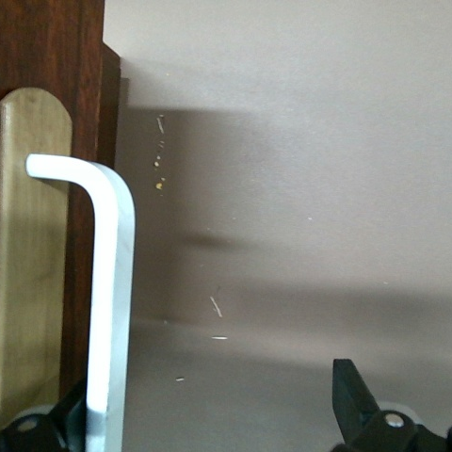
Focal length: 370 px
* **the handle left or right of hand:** Left.
